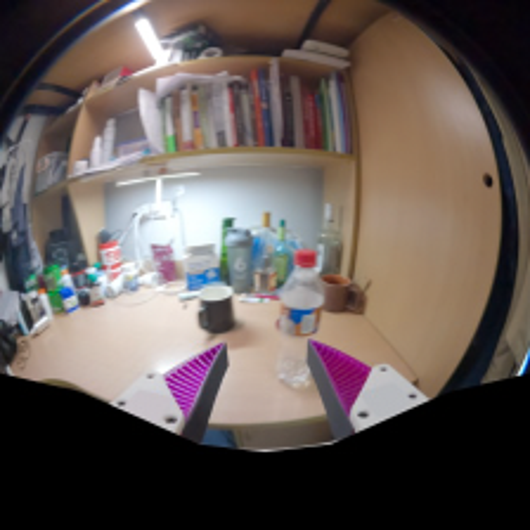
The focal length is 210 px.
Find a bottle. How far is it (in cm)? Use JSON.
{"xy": [301, 294], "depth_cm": 28.3}
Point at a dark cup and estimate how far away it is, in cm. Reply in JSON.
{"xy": [216, 313], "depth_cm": 49.0}
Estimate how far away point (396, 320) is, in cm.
42.6
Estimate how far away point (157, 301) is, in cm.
63.7
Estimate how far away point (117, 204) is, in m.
0.803
